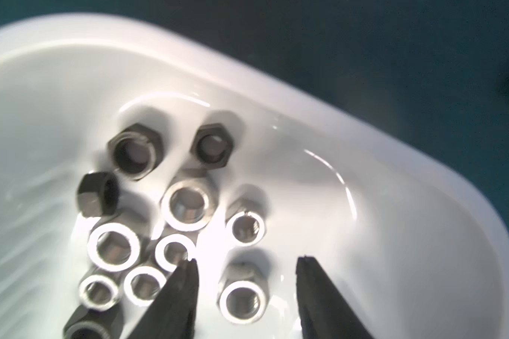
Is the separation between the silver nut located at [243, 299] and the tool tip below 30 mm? no
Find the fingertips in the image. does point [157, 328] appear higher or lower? lower
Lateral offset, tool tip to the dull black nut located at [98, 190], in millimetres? 65 mm left
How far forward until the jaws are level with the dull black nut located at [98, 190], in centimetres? 2.4 cm
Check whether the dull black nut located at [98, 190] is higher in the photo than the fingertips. yes
